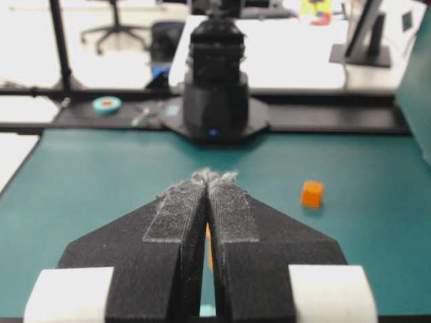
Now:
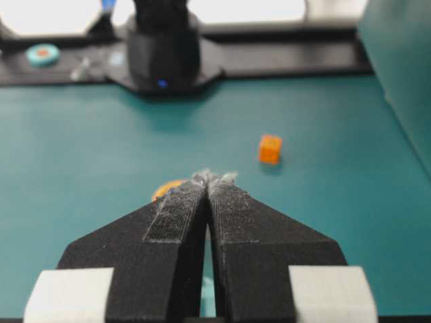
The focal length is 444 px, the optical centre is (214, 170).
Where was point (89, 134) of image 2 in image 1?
[144, 172]
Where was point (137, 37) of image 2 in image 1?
[193, 90]
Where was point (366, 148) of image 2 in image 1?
[405, 200]
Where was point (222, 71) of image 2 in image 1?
[268, 125]
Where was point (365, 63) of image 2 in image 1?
[403, 126]
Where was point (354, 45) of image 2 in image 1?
[392, 111]
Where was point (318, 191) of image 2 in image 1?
[358, 234]
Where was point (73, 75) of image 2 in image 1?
[133, 122]
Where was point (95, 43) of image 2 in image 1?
[154, 98]
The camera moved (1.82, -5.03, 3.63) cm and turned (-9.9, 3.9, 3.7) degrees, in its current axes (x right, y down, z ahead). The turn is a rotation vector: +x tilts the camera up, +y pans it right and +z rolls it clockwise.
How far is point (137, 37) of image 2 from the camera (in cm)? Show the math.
Match in image 1: (193, 90)
Lens distortion: small
With the camera's turn undone = (193, 90) rotated by (9.9, -3.9, -3.7) degrees = (153, 9)
Parallax in y = 9 - 37 = -28 px
Pixels from centre = 9 - 170 = -161 px
Depth = (focal length * move down - pixels from centre * move ahead) / parallax = (444 * (-5.03) - (-161) * 3.63) / (-28) = (-2233.32 - (-584.43)) / (-28) = -1648.89 / (-28) = 58.9 cm
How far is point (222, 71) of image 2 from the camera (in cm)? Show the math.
Match in image 1: (268, 125)
Lens distortion: small
With the camera's turn undone = (268, 125) rotated by (9.9, -3.9, -3.7) degrees = (233, 43)
Parallax in y = 43 - 71 = -28 px
Pixels from centre = 43 - 170 = -127 px
Depth = (focal length * move down - pixels from centre * move ahead) / parallax = (444 * (-5.03) - (-127) * 3.63) / (-28) = (-2233.32 - (-461.01)) / (-28) = -1772.31 / (-28) = 63.3 cm
